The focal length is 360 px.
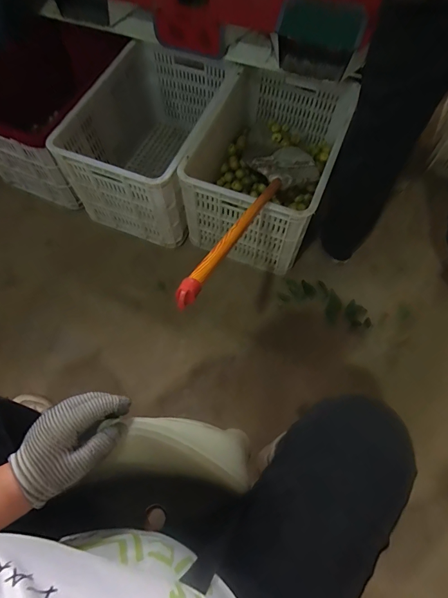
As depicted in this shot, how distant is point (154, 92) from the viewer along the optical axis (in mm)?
1209

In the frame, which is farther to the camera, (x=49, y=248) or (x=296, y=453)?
(x=49, y=248)

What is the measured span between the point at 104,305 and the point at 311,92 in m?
0.92

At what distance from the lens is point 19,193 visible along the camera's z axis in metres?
1.24

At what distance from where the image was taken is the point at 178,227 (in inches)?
42.83

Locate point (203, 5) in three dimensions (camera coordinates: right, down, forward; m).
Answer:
(-0.058, -0.835, 1.023)

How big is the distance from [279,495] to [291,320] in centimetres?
64.7

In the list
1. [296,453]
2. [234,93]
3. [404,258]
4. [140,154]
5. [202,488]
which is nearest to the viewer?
[296,453]

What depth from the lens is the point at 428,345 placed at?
3.302 ft

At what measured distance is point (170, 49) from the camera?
1112mm

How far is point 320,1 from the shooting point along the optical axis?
0.86m

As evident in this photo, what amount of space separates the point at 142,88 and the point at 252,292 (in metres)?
0.76

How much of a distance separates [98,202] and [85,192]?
0.151ft

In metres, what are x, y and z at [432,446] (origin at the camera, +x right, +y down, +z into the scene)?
(0.537, 0.379, 0.926)

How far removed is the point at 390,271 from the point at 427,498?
62.4cm

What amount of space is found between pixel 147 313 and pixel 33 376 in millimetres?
349

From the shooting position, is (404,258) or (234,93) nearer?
(234,93)

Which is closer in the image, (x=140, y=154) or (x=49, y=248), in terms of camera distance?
(x=49, y=248)

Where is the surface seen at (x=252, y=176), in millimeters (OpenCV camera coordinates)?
(97, -412, 1212)

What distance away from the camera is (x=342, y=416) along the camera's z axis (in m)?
0.51

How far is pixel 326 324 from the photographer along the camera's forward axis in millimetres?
1047

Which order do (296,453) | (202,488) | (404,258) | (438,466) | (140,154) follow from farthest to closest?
1. (140,154)
2. (404,258)
3. (438,466)
4. (202,488)
5. (296,453)

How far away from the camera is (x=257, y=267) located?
3.688 ft
